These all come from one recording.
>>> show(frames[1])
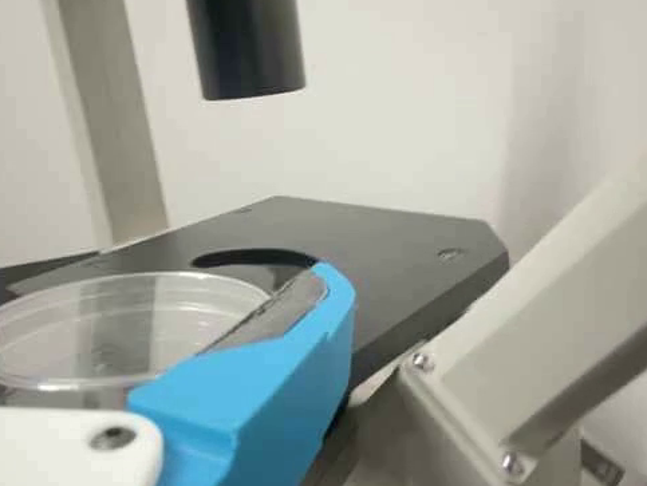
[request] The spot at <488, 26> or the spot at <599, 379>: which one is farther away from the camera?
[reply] spot at <488, 26>
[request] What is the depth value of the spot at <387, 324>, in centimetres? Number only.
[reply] 19.4
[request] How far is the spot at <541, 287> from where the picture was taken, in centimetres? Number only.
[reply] 16.4
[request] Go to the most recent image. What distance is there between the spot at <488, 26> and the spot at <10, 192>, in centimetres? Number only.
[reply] 78.5
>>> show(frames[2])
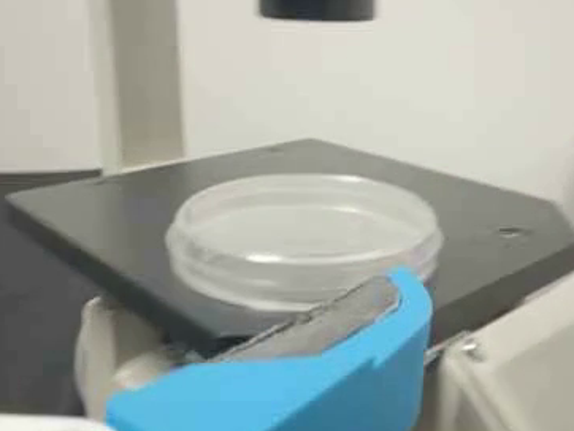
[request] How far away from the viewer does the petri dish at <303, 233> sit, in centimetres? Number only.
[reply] 23.8
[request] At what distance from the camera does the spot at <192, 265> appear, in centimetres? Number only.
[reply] 21.0
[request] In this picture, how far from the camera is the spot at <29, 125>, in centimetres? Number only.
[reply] 94.3
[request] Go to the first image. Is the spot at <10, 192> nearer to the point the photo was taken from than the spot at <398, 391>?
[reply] no
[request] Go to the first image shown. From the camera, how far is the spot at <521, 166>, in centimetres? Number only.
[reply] 38.7
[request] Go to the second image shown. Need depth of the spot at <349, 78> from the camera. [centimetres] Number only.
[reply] 52.2
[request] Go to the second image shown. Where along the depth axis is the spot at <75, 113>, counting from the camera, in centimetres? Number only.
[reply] 93.8
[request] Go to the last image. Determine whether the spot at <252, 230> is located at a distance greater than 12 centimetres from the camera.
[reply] yes
